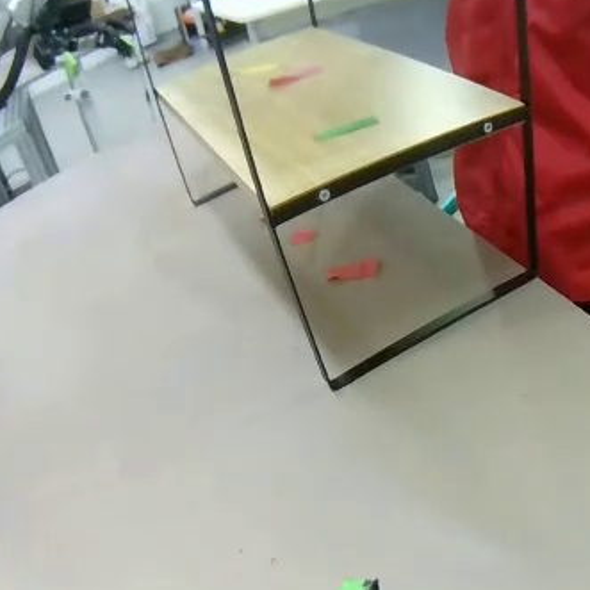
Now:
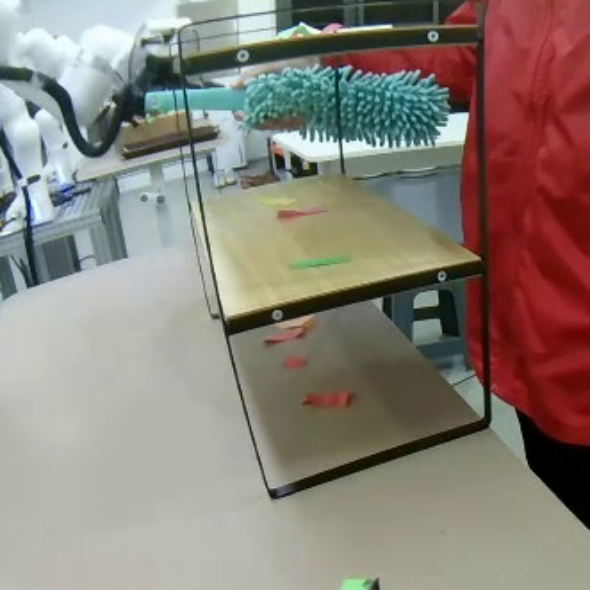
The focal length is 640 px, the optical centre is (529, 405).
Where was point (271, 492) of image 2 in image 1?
[332, 384]
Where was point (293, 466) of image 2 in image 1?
[345, 350]
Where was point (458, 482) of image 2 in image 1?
[525, 340]
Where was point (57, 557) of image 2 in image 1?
[110, 512]
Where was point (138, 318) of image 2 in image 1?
[111, 223]
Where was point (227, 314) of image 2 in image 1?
[270, 205]
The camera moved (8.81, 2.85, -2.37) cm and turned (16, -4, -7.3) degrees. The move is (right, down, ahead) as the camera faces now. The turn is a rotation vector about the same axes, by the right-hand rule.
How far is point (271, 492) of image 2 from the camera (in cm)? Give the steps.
In image 1: (332, 384)
Lens distortion: too large to triangulate
Estimated depth: about 49.7 cm
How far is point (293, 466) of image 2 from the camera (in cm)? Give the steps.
In image 1: (345, 350)
Lens distortion: too large to triangulate
Estimated depth: about 53.2 cm
